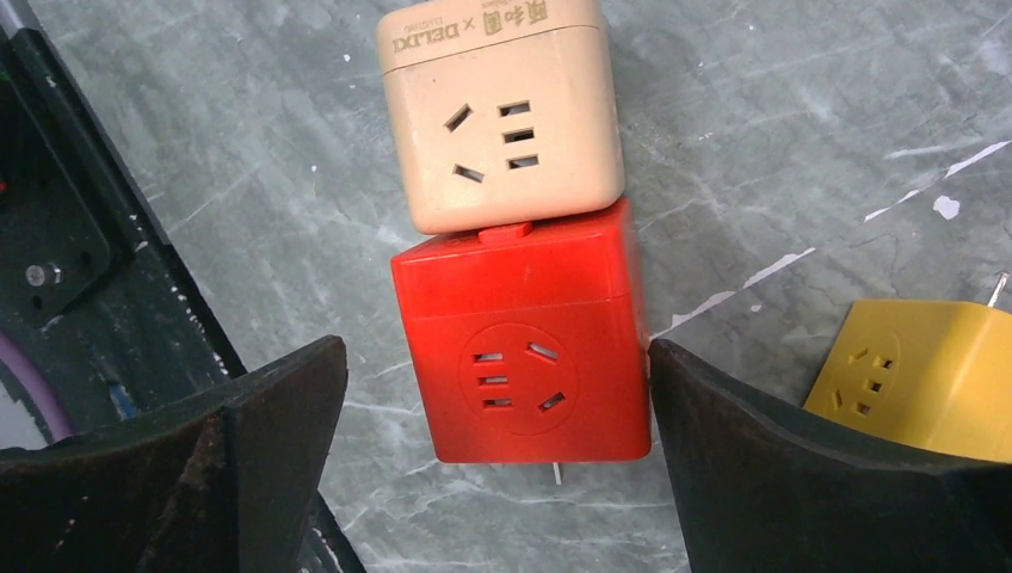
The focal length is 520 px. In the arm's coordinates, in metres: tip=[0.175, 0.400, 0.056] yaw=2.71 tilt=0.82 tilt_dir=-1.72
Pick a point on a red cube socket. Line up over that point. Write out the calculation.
Red cube socket: at (518, 293)
Spot straight below the gripper: (495, 349)
Error right in the image ~ 0.013 m
Error up in the image ~ 0.019 m
Image right, in the arm's axes = (cos(yaw), sin(yaw)) = (cos(2.71), sin(2.71)) = (-0.908, 0.418)
Image up, in the arm's axes = (-sin(yaw), cos(yaw)) = (-0.418, -0.908)
Move = error right * image right + error up * image up = 0.013 * (-0.908, 0.418) + 0.019 * (-0.418, -0.908) = (-0.020, -0.012) m
Target = tip + move = (0.175, 0.400) + (-0.020, -0.012) = (0.155, 0.388) m
Length of the move = sqrt((-0.020)**2 + (-0.012)**2) = 0.023 m
Lined up to begin with (within 0.02 m)? 0.023 >= 0.02, so no
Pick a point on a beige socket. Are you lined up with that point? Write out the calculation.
Beige socket: at (497, 65)
Spot straight below the gripper: (495, 349)
Error right in the image ~ 0.007 m
Error up in the image ~ 0.074 m
Image right, in the arm's axes = (cos(yaw), sin(yaw)) = (cos(2.71), sin(2.71)) = (-0.908, 0.418)
Image up, in the arm's axes = (-sin(yaw), cos(yaw)) = (-0.418, -0.908)
Move = error right * image right + error up * image up = 0.007 * (-0.908, 0.418) + 0.074 * (-0.418, -0.908) = (-0.037, -0.064) m
Target = tip + move = (0.175, 0.400) + (-0.037, -0.064) = (0.138, 0.336) m
Length of the move = sqrt((-0.037)**2 + (-0.064)**2) = 0.074 m
Lined up (within 0.02 m)? 0.074 >= 0.02, so no
